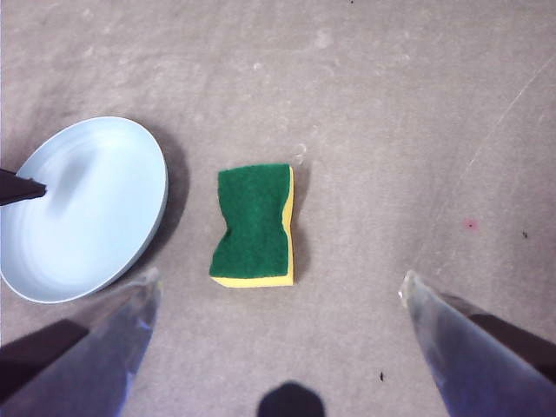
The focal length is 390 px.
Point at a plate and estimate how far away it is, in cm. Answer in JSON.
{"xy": [72, 239], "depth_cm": 40.5}
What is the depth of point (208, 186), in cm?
39.2
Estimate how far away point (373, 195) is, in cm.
34.0
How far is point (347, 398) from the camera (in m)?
0.286
